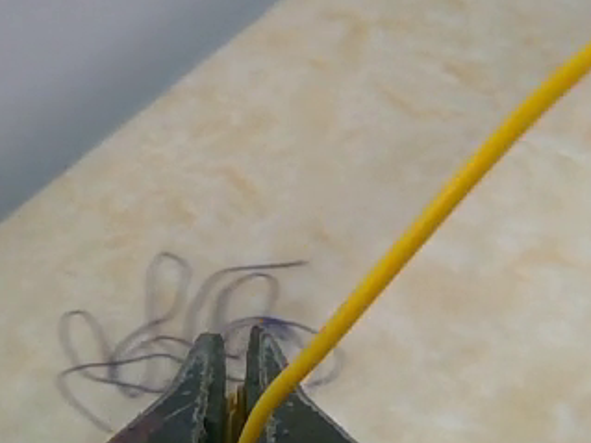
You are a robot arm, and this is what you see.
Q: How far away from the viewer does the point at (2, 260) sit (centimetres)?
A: 63.7 centimetres
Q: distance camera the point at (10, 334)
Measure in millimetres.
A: 588 millimetres
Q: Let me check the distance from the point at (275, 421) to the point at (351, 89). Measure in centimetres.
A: 54.9 centimetres
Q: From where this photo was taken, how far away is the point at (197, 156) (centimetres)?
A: 63.4 centimetres
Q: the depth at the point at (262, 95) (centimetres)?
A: 65.2 centimetres
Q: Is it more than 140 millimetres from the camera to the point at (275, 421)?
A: No
